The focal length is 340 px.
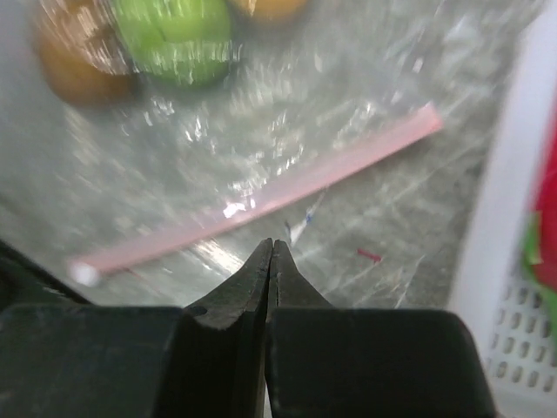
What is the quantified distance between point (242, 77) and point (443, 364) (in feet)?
0.769

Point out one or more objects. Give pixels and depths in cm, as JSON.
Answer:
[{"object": "zip strip", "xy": [261, 205], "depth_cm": 23.2}]

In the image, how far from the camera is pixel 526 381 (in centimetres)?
21.5

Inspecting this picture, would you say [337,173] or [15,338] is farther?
[337,173]

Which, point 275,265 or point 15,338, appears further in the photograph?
point 275,265

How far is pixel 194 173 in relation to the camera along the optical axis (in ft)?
0.775

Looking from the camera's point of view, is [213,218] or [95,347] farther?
[213,218]

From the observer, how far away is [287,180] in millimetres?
232

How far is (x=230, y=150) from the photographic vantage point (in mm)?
235

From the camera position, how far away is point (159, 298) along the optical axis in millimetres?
235

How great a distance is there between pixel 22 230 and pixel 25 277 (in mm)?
34

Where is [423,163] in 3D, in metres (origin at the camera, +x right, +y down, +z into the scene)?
(0.091, -0.029, 0.225)

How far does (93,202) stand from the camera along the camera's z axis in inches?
9.49

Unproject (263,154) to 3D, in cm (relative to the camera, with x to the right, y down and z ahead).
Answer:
(-1.5, -3.6, 23.3)

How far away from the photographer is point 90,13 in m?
0.215

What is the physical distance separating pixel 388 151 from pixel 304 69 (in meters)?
0.080

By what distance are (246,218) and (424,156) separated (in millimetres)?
125

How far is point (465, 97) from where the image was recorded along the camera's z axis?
0.225 meters
